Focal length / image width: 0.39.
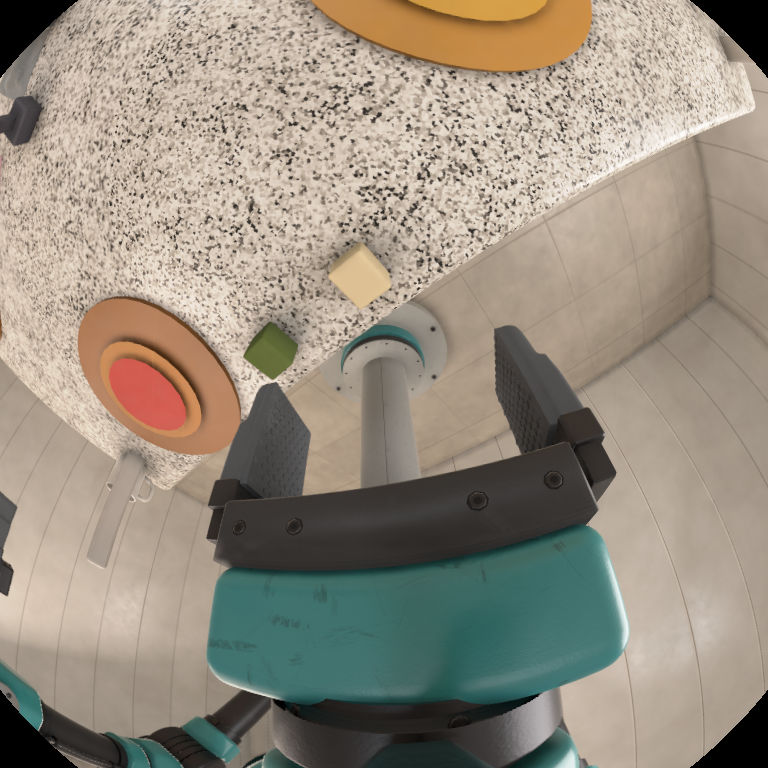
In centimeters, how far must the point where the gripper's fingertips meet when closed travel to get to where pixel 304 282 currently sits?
21.9

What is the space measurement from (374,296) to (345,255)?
1.97 inches

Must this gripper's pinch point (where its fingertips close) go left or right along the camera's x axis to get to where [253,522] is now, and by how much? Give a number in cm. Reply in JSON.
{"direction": "left", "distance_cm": 3.7}

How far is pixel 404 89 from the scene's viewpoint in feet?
0.56

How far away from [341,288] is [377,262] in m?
0.05

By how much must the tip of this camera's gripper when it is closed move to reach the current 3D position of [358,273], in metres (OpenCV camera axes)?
(-0.026, -0.102, 0.125)

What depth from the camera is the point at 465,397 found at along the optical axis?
144.4 cm

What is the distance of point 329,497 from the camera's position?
6.8cm

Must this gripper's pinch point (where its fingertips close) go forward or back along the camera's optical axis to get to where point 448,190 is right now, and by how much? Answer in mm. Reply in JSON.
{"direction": "forward", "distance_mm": 108}

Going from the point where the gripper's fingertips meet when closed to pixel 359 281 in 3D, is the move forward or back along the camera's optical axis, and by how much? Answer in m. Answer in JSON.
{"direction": "forward", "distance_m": 0.130}

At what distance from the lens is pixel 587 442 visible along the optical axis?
0.06m

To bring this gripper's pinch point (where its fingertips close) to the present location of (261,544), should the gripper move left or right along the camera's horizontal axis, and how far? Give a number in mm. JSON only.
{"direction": "left", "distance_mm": 33}

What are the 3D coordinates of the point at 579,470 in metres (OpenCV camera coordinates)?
(0.044, 0.019, 0.054)

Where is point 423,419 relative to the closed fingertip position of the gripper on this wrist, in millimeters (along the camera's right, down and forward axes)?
(204, 185, 1405)

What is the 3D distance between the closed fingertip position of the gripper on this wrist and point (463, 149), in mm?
246

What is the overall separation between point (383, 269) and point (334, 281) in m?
0.05

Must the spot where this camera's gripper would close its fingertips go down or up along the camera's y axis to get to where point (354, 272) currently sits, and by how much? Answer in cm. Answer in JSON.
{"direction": "up", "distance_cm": 10.3}

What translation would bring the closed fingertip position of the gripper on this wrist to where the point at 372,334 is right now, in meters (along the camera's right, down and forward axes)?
(-0.045, -0.182, 0.935)

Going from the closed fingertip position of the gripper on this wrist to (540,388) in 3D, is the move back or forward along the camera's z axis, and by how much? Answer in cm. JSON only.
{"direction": "back", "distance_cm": 4.8}

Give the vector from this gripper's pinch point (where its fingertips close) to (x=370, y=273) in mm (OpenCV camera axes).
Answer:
(-15, -102, 126)
